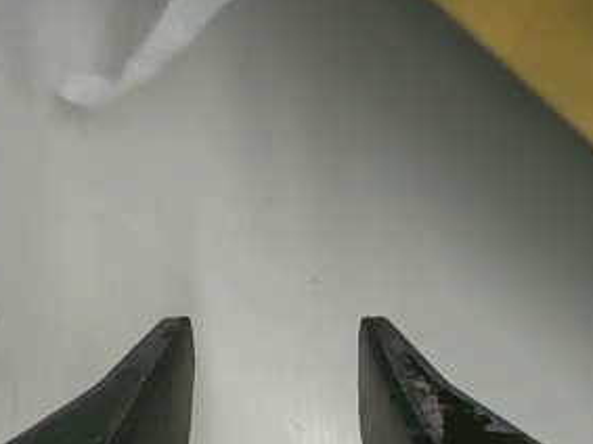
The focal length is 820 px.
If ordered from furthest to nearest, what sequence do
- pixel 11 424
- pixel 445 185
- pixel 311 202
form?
pixel 445 185, pixel 311 202, pixel 11 424

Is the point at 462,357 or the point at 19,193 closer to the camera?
the point at 19,193

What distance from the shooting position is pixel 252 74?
0.30 meters

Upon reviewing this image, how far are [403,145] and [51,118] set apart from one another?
0.469 ft

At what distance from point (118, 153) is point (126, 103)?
1.8 cm

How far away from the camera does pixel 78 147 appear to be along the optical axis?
25.3 cm

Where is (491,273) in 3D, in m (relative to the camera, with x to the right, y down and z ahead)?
(0.081, 0.021, 0.342)

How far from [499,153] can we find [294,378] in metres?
0.15

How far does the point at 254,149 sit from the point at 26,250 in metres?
0.09

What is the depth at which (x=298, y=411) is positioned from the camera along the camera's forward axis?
10.83 inches

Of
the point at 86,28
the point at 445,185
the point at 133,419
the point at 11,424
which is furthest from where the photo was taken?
the point at 445,185

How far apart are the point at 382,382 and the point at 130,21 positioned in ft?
0.64

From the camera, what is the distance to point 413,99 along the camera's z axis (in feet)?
1.11

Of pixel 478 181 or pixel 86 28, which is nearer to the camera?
pixel 86 28

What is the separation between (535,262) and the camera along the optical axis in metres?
0.36

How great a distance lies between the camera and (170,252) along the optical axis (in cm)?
26.3

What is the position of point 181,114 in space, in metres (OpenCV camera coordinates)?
(-0.039, -0.036, 0.276)

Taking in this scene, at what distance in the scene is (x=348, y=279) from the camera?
0.30 metres

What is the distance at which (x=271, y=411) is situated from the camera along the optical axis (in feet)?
0.88

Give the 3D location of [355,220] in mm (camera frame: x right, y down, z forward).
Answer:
(22, 0, 308)

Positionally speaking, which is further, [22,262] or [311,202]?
[311,202]

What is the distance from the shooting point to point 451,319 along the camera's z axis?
1.060ft

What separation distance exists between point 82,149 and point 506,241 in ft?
0.61
